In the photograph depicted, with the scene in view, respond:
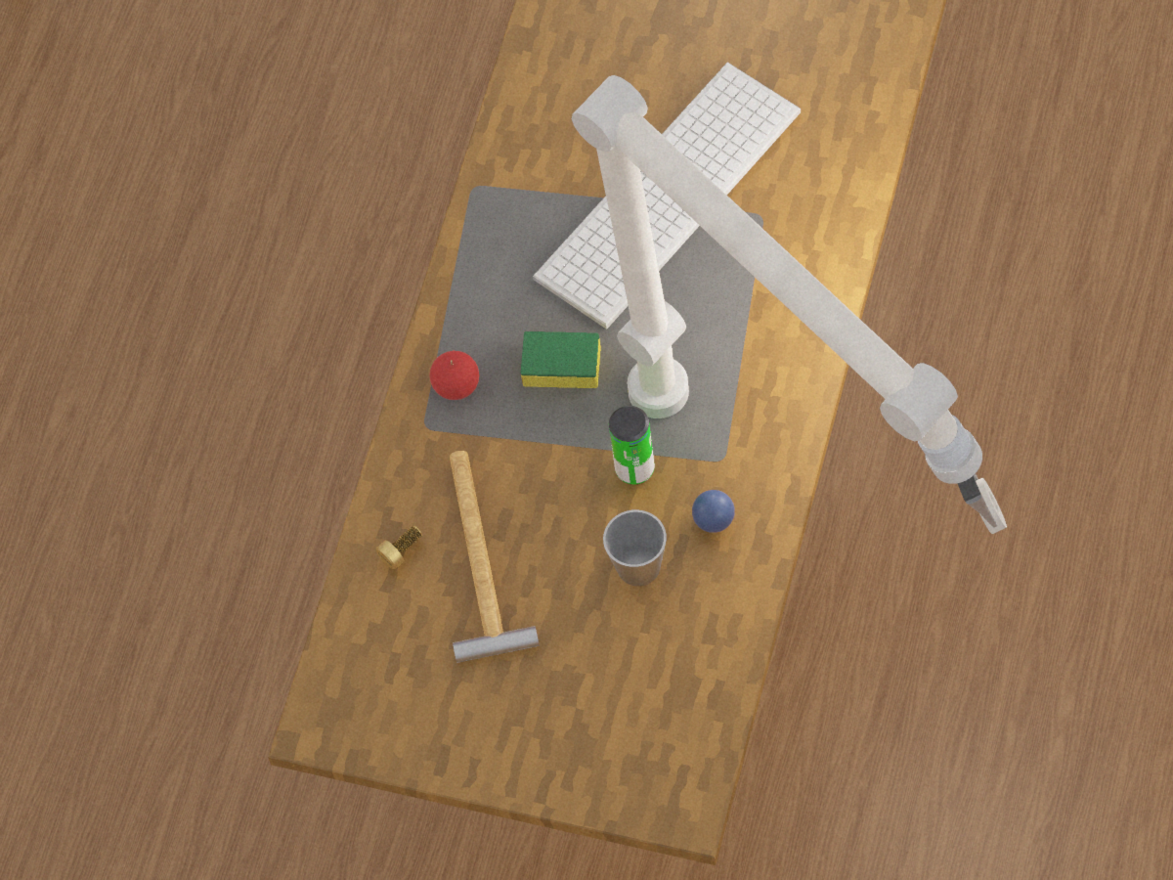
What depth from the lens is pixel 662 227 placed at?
515.1 cm

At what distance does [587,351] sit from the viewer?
5.05 m

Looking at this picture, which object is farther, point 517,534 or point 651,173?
point 517,534

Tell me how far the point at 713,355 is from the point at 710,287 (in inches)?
4.15

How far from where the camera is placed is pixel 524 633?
191.88 inches

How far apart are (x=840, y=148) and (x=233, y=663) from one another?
1.35m

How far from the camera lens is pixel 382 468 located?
5.03 metres

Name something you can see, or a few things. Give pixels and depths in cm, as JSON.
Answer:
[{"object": "hammer", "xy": [482, 577], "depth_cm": 491.6}, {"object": "can", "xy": [631, 445], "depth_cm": 488.5}]

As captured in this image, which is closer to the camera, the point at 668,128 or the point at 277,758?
the point at 277,758

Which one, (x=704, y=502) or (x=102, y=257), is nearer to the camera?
(x=704, y=502)

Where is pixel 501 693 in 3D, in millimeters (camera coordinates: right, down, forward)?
(-110, 331, 4865)

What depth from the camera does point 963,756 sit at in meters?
5.71

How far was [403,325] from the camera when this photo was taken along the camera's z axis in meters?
6.13

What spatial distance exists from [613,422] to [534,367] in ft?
0.67

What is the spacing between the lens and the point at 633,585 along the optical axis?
4920 millimetres

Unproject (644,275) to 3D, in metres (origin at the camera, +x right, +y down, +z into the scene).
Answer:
(0.074, -0.209, 4.737)

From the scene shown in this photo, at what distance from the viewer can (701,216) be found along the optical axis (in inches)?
173.65

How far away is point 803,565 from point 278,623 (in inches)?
32.80
